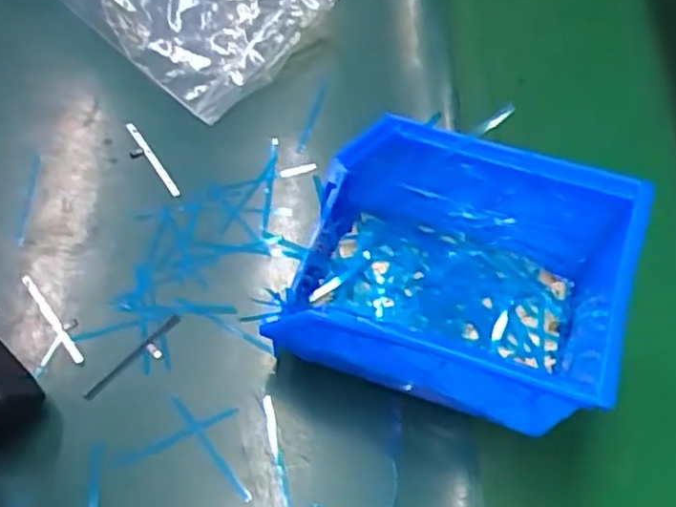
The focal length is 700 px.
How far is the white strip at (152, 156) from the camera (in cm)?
39.9
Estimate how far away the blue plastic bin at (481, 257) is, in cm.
31.6
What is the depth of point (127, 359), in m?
0.342
